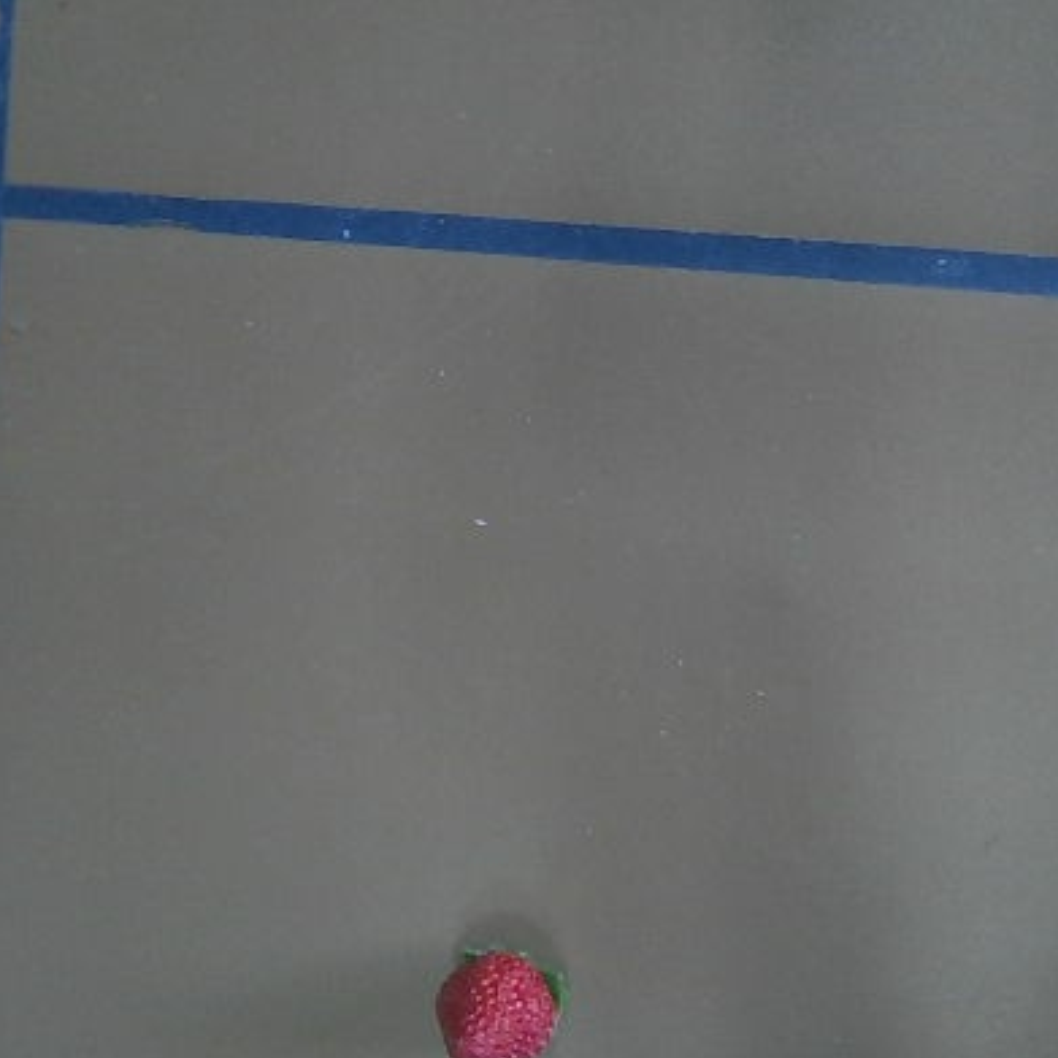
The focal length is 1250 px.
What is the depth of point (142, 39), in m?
0.355
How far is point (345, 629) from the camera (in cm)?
35.7
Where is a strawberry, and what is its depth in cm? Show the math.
Pixel: (499, 1005)
Opposite edges: (437, 1009), (561, 1009)
Size in pixels = 561 - 437 = 124 px
Physical size ≈ 3.3 cm
Distance from the camera = focal length · physical size / size in pixels = 1250 · 3.3 / 124 = 33.3 cm
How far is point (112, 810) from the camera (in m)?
0.372
